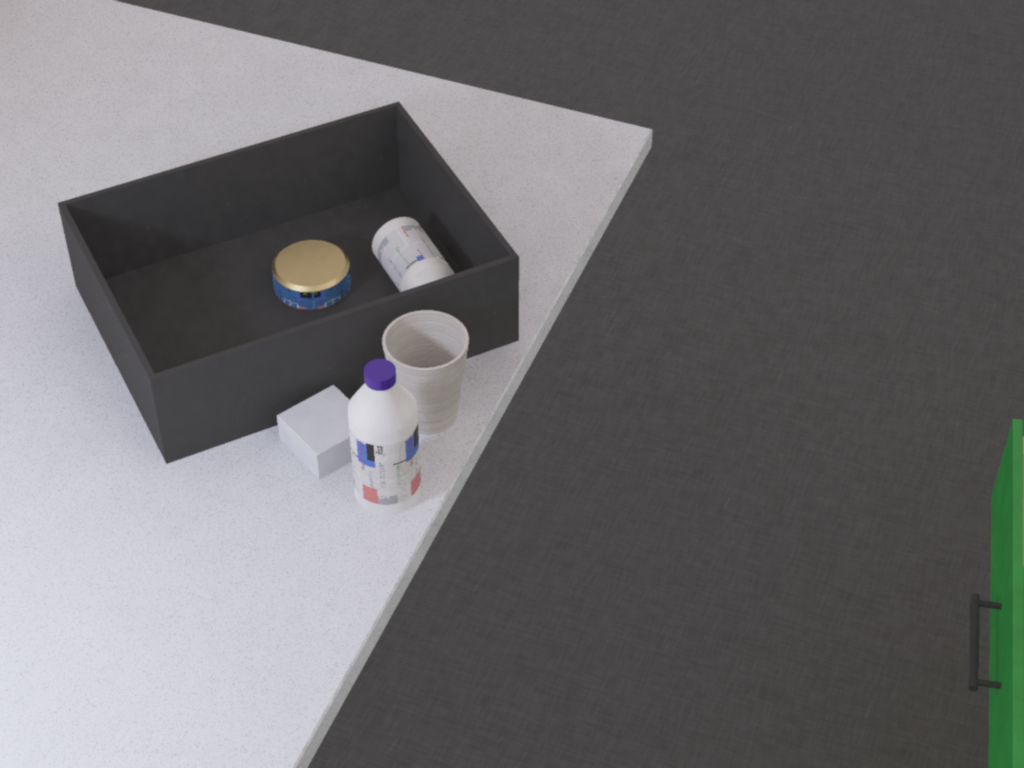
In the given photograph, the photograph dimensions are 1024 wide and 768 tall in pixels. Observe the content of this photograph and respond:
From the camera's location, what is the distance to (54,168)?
7.236 feet

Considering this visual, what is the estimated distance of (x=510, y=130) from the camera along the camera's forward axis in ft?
7.416

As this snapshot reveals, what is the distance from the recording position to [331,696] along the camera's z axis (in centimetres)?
167.1

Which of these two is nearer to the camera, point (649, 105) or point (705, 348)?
point (705, 348)

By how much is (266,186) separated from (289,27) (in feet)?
5.346

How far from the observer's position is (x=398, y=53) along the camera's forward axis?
3573 mm

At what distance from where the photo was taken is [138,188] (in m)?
2.003

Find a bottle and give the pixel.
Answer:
(408, 254)

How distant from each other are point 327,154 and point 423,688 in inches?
31.72

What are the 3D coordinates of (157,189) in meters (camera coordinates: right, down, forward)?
(-0.386, -0.212, 2.016)

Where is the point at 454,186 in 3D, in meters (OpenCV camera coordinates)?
(-0.062, -0.214, 2.005)

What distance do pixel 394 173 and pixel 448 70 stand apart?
1.418 metres

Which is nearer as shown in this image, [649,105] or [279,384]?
[279,384]

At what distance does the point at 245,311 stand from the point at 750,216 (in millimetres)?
1415

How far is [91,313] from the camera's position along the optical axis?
201.4 centimetres

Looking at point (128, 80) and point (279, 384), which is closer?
point (279, 384)

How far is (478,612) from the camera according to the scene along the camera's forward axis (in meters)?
2.618

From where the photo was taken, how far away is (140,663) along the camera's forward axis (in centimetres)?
169.6
